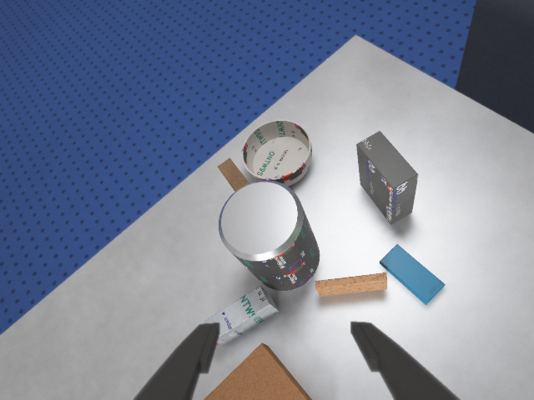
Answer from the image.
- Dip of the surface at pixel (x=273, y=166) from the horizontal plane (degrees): 0 deg
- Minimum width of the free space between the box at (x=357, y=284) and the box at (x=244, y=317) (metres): 0.04 metres
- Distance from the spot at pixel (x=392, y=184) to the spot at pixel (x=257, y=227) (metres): 0.12 metres
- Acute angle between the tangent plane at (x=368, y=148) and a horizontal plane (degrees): 1 deg
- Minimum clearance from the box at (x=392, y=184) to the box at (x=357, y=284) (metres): 0.06 metres
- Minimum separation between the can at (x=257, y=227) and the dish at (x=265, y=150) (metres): 0.04 metres
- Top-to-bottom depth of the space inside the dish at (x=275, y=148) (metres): 0.03 metres
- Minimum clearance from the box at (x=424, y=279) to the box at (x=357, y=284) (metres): 0.01 metres
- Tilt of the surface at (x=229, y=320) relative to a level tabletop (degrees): 0 deg
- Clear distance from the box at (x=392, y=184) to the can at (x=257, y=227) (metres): 0.07 metres
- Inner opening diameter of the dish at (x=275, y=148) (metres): 0.08 metres
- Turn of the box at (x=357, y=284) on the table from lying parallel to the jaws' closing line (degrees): 3 deg
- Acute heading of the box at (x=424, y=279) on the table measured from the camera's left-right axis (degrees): 50 deg
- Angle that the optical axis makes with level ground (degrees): 60 deg
